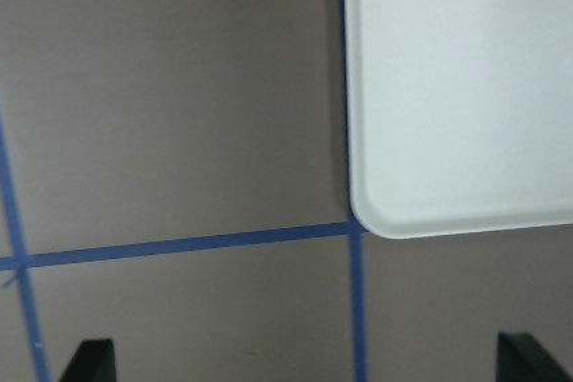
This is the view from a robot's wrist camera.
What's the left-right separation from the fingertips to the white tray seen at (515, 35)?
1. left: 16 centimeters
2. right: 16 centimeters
2
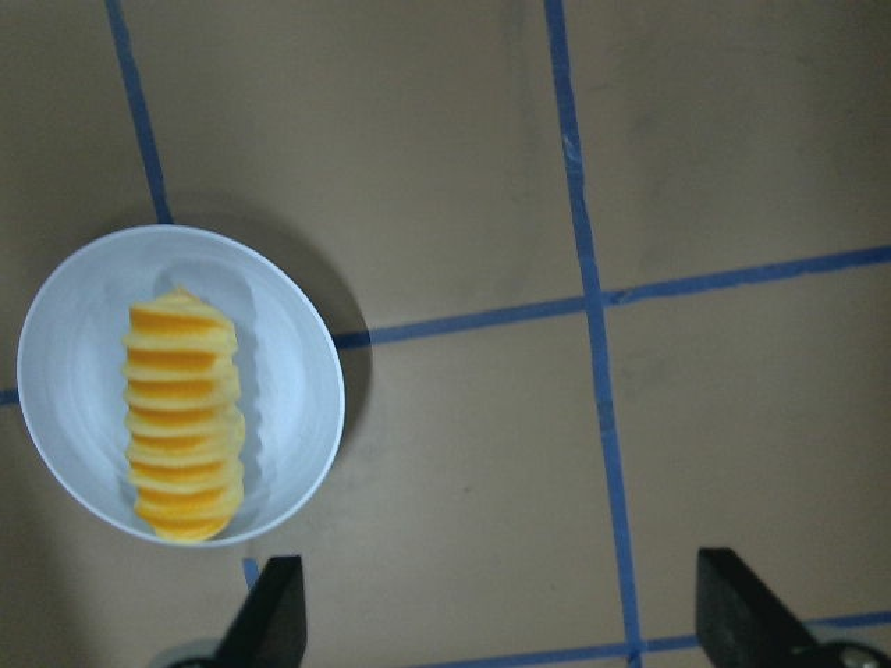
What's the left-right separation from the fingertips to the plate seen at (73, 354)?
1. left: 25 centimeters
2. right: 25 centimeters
1
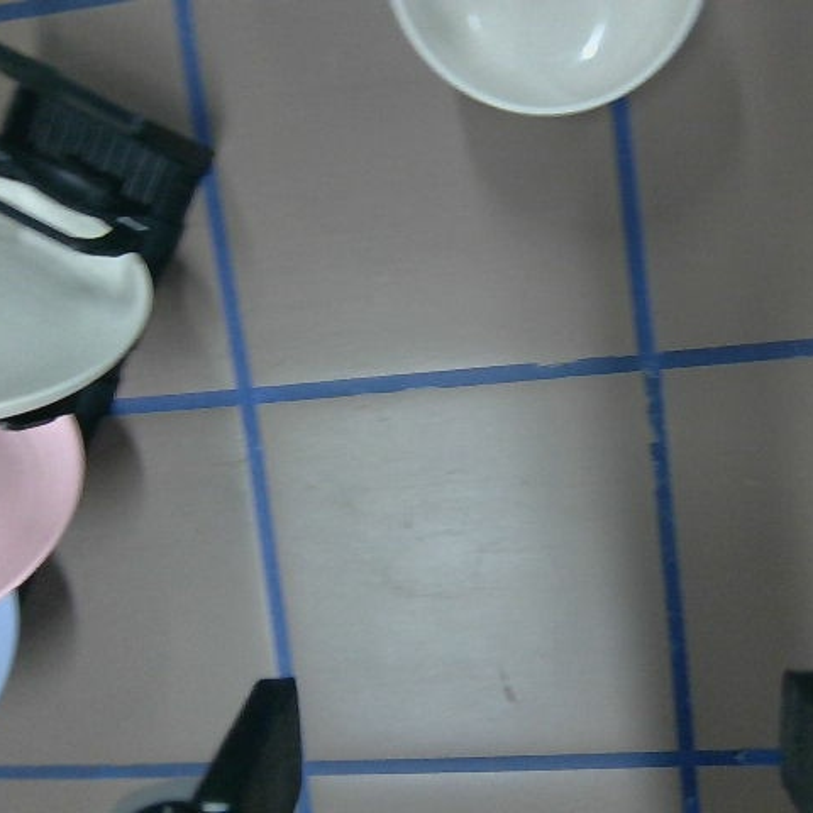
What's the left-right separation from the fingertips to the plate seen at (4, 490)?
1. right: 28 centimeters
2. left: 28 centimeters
2
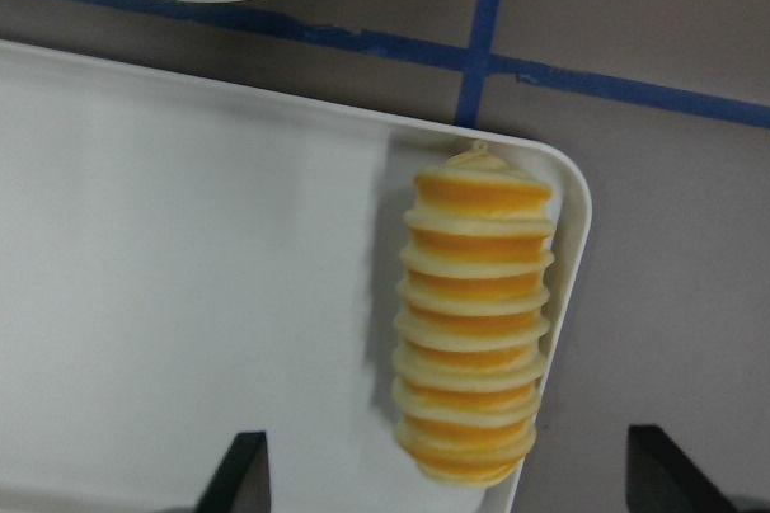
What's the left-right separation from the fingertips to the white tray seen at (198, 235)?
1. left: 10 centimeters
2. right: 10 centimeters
1
